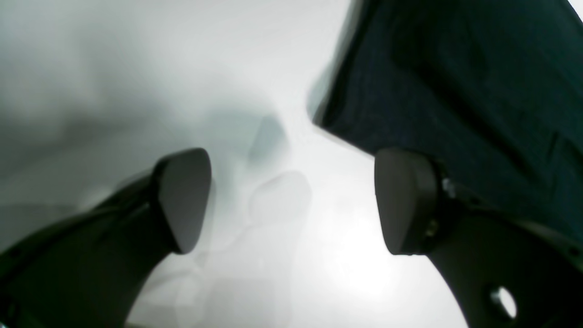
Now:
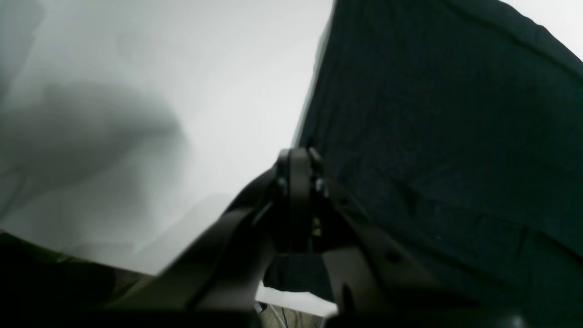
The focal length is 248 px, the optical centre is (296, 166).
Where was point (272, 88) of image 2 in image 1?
[261, 57]
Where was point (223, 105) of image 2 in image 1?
[188, 68]
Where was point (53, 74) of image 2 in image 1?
out of view
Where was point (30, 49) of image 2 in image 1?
out of view
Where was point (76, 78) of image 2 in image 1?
out of view
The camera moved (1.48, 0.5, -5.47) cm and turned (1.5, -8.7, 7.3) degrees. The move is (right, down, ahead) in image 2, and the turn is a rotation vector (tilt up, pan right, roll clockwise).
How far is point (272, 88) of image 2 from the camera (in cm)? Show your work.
In image 1: (261, 57)
Lens distortion: small
Corrected for the turn = (261, 57) rotated by (-1.5, 8.7, -7.3) degrees = (286, 69)
Shift in y = 69 - 88 = -19 px
Pixels from centre = 69 - 166 = -97 px
Depth = (focal length * move down - pixels from centre * move ahead) / shift = (248 * 0.5 - (-97) * (-5.47)) / (-19) = (124 - 530.59) / (-19) = -406.59 / (-19) = 21.4 cm
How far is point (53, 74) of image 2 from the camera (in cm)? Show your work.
In image 1: out of view, so can't triangulate
Depth ≈ 18.6 cm
